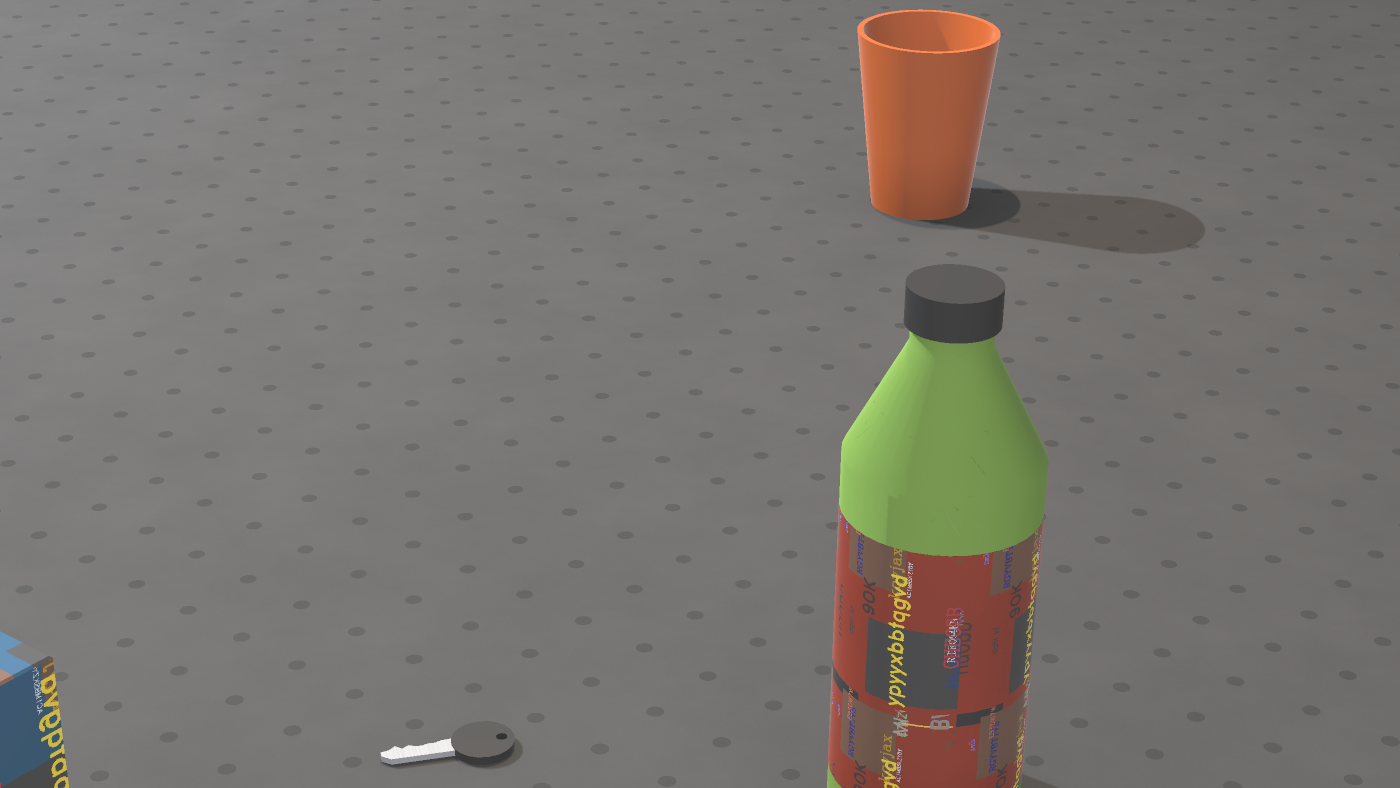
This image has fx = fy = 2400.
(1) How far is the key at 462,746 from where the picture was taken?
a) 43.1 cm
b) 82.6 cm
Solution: b
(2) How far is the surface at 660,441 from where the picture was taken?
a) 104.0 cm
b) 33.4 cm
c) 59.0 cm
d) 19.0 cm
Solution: a
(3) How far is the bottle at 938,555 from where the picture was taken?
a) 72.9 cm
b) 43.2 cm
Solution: a
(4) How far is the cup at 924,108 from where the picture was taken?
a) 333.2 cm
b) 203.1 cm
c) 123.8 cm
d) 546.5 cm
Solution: c
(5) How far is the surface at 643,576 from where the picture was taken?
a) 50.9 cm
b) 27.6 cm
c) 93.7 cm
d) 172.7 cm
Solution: c
